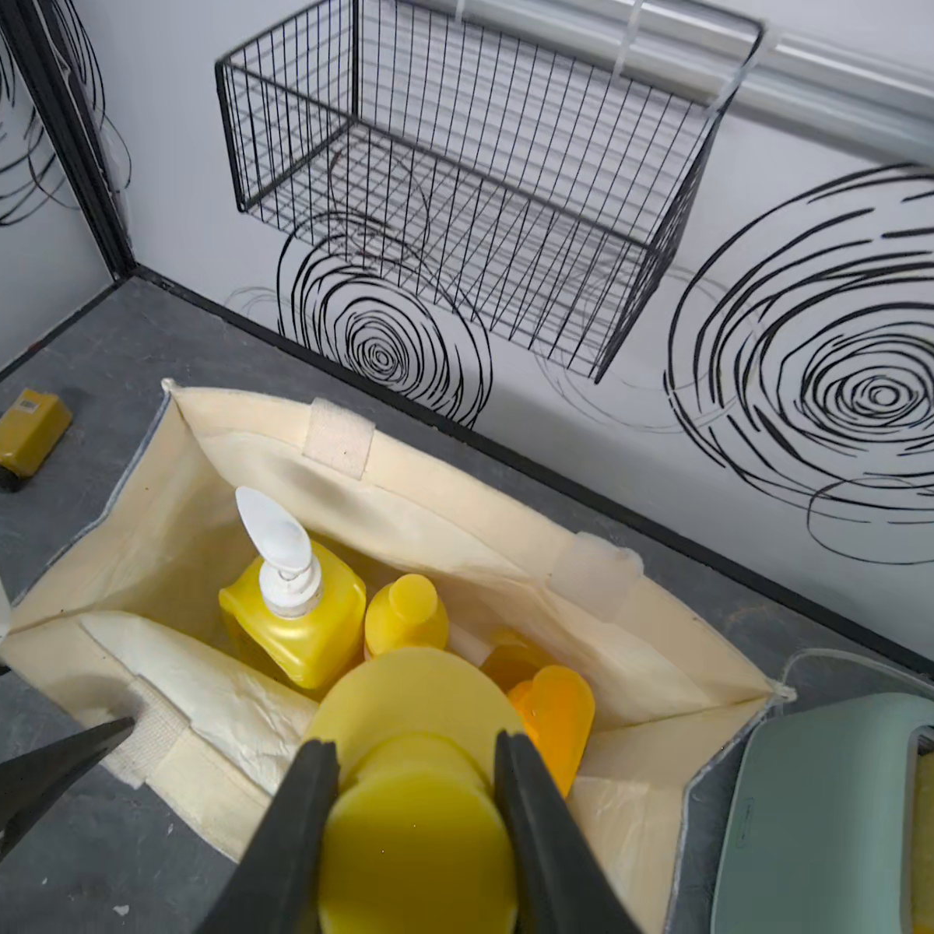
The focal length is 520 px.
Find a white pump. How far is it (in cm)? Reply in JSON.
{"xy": [280, 533], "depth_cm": 26.0}
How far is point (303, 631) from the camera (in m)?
0.303
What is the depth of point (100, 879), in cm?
40.9
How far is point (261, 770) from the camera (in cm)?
27.0
